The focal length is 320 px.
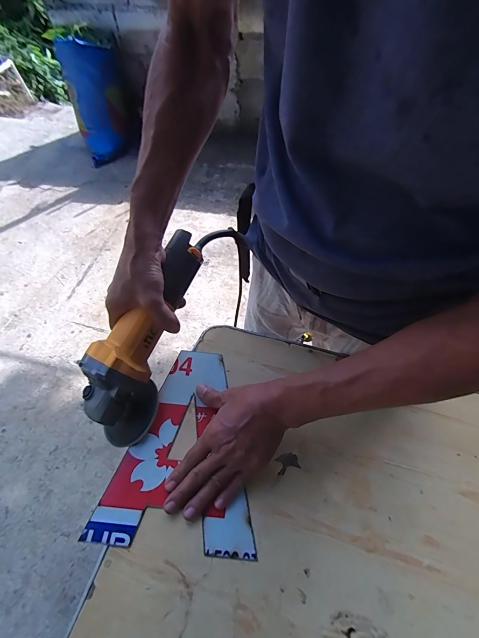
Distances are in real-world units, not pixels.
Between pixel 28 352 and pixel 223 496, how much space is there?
133.4cm

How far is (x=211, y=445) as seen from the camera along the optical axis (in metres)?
0.376

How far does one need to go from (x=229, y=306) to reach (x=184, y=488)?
43.84 inches

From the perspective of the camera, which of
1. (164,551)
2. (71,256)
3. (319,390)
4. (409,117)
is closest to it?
(409,117)

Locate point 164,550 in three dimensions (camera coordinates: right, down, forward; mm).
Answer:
(-84, 262, 360)

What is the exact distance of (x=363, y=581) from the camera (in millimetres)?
349

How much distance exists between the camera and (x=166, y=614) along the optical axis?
1.087ft

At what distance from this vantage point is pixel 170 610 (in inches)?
13.09

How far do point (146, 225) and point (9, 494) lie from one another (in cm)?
120.0

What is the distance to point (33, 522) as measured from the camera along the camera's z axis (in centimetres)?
102.8

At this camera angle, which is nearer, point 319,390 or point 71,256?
point 319,390

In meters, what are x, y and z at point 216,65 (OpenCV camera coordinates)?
(-0.026, -0.278, 0.350)

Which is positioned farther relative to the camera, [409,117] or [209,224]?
[209,224]

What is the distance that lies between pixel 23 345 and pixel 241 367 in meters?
1.315

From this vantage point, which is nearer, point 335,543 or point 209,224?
point 335,543

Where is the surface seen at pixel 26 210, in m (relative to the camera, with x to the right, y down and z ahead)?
(-1.276, -0.650, 1.913)

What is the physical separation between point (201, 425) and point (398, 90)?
0.398 m

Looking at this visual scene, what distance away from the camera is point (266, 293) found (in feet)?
1.868

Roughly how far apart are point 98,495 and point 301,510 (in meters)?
0.941

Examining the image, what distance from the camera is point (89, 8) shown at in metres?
1.801

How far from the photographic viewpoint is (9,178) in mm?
2091

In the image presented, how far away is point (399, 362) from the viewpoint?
28.3cm

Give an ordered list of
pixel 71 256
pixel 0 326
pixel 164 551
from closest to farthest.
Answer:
pixel 164 551 → pixel 0 326 → pixel 71 256
